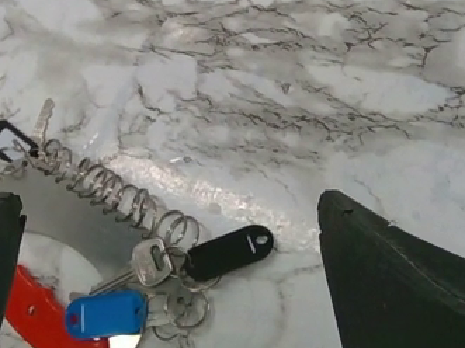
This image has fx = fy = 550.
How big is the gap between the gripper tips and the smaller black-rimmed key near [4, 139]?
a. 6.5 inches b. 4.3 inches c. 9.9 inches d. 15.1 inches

c

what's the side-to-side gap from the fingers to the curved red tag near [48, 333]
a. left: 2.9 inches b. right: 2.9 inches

a

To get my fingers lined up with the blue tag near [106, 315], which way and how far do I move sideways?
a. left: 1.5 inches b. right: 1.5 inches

a

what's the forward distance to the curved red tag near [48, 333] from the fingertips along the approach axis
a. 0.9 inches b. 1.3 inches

b

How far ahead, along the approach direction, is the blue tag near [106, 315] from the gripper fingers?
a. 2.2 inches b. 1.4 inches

b

